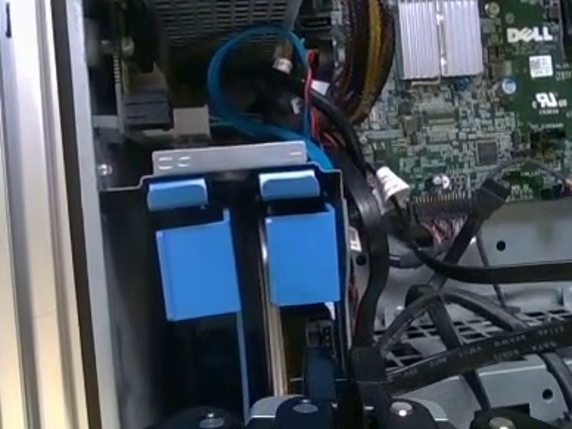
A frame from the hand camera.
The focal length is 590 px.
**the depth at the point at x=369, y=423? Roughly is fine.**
122 mm

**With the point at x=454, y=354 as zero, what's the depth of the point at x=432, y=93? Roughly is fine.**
129 mm

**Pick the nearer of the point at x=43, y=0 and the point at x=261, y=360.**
The point at x=261, y=360

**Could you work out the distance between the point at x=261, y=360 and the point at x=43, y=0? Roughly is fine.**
240 mm

